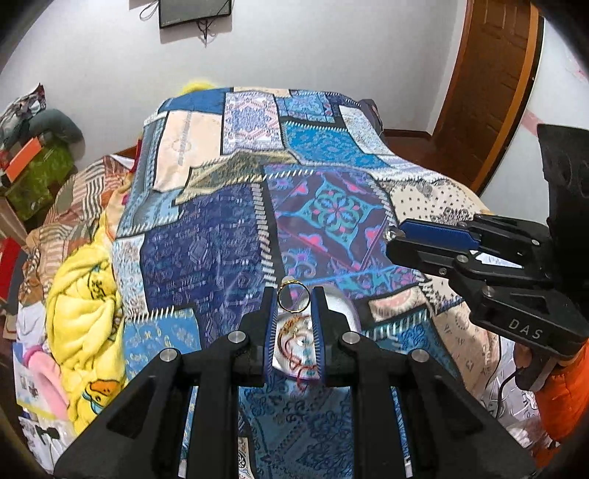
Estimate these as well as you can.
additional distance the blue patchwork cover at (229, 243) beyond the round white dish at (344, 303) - 2.7 inches
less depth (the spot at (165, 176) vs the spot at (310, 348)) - the spot at (310, 348)
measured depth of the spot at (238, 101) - 24.6 inches
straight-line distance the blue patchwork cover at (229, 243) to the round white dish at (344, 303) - 6.3 inches
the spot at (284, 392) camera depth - 7.2 inches
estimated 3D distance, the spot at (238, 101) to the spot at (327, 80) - 39.4 inches
